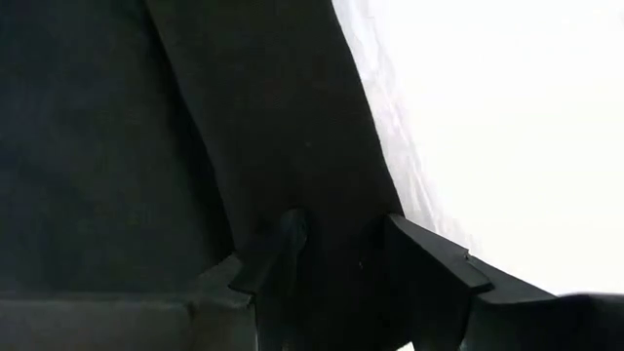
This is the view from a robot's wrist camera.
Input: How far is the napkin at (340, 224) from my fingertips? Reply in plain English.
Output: The separation between the fingertips and the napkin at (340, 224) measures 0.5 centimeters.
